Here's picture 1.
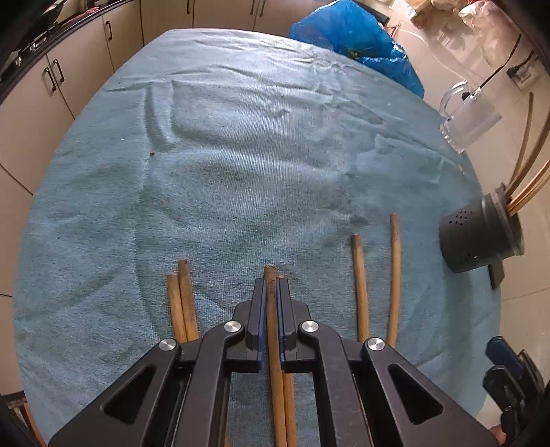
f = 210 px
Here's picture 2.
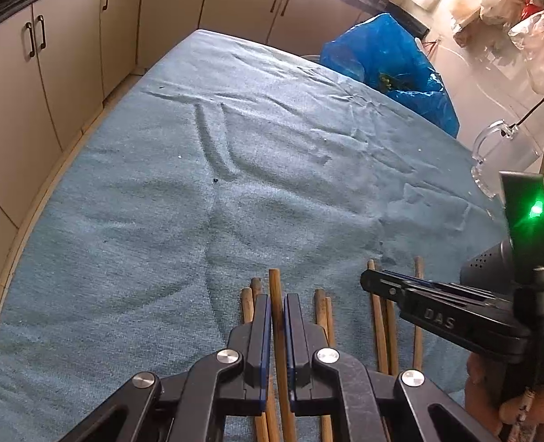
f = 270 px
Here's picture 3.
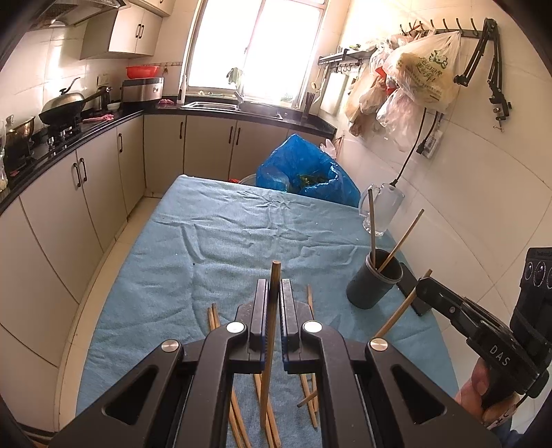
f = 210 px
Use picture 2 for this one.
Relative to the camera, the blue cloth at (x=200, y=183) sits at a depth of 23.0 cm.
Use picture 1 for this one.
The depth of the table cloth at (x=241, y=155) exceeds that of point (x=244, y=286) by 3.1 cm.
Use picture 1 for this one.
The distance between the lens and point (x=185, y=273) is 12.4 cm.
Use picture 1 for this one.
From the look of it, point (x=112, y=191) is 12.8 cm from the camera.
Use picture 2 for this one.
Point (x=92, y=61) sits 86.3 cm from the camera.
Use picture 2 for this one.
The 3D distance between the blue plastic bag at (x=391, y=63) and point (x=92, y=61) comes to 118.6 cm.
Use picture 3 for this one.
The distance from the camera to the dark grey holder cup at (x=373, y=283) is 34.2 cm.
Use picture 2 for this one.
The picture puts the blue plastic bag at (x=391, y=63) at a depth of 63.9 cm.
